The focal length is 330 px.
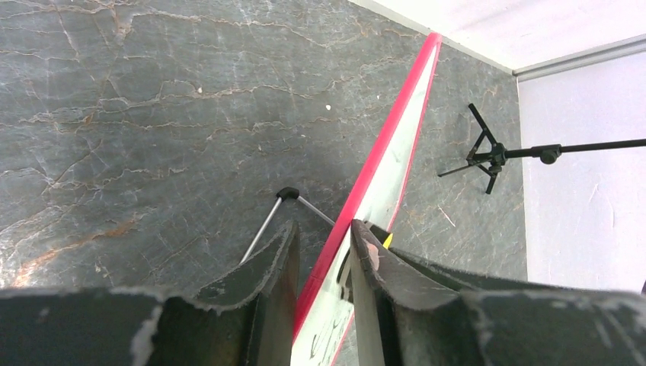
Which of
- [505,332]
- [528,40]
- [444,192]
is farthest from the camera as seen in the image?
[528,40]

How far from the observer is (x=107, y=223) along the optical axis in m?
0.258

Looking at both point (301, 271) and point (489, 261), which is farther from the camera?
point (489, 261)

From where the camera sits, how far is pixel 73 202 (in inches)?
9.63

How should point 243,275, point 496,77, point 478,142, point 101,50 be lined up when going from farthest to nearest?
point 496,77, point 478,142, point 101,50, point 243,275

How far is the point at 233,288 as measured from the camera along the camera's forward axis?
7.4 cm

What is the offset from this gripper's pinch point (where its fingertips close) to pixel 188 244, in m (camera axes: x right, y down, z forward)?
(-0.125, 0.036, 0.148)

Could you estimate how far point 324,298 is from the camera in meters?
0.153

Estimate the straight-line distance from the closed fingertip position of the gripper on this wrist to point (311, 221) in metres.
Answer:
0.240

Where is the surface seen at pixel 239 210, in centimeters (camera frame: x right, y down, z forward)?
(-8.9, 2.7, 33.0)

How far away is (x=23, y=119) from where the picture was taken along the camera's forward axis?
0.749 feet

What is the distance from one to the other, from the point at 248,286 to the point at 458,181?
596mm

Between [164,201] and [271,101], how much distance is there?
5.92 inches

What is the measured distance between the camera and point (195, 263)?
30.1 centimetres

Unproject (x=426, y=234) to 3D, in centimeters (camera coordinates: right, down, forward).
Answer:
(16.2, 8.3, 53.9)

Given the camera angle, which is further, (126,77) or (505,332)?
(126,77)

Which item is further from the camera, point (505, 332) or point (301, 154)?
point (301, 154)

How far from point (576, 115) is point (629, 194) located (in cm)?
20.3

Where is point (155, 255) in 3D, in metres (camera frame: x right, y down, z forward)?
(-0.147, 0.061, 0.280)

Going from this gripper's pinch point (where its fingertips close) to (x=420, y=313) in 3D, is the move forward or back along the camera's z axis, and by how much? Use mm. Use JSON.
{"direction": "back", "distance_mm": 106}

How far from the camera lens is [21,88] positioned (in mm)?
228

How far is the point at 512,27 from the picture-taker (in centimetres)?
61.1

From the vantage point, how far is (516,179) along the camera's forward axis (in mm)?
794

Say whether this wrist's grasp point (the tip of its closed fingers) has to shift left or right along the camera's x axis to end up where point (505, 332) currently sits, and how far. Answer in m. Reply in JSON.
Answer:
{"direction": "right", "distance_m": 0.019}

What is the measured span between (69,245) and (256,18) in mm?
272

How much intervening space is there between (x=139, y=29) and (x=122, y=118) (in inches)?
3.10

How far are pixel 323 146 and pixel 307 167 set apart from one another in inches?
1.40
